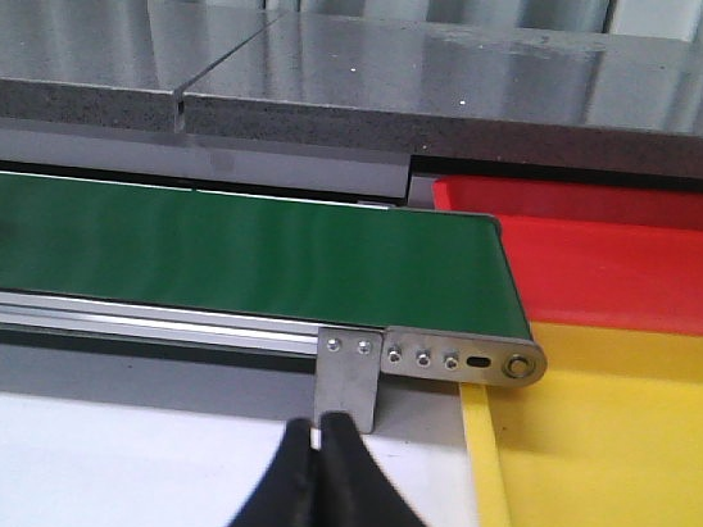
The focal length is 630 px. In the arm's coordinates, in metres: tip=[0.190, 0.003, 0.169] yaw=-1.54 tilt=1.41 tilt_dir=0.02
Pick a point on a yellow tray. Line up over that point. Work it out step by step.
Yellow tray: pixel (602, 460)
Spot straight below the gripper: below the image
Offset right in the image ≈ 0.153 m
Offset up in the image ≈ 0.166 m
Image right, in the arm's axes = (cos(yaw), sin(yaw)) = (cos(-1.54), sin(-1.54)) = (0.031, -1.000)
Image up, in the arm's axes = (-sin(yaw), cos(yaw)) = (1.000, 0.031)
Move = offset right × image right + offset up × image up = 0.153 × (0.031, -1.000) + 0.166 × (1.000, 0.031) = (0.171, -0.148) m
New position = tip + move = (0.190, 0.003) + (0.171, -0.148) = (0.361, -0.145) m
Distance to move = √(0.171² + (-0.148)²) = 0.226 m
Already lined up (within 0.02 m)? 0.226 ≥ 0.02, so no
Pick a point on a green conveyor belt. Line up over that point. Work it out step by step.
Green conveyor belt: pixel (119, 242)
Spot straight below the gripper: below the image
Offset right in the image ≈ -0.120 m
Offset up in the image ≈ 0.263 m
Image right, in the arm's axes = (cos(yaw), sin(yaw)) = (cos(-1.54), sin(-1.54)) = (0.031, -1.000)
Image up, in the arm's axes = (-sin(yaw), cos(yaw)) = (1.000, 0.031)
Move = offset right × image right + offset up × image up = -0.120 × (0.031, -1.000) + 0.263 × (1.000, 0.031) = (0.259, 0.128) m
New position = tip + move = (0.190, 0.003) + (0.259, 0.128) = (0.449, 0.131) m
Distance to move = √(0.259² + 0.128²) = 0.289 m
Already lined up (within 0.02 m)? 0.289 ≥ 0.02, so no
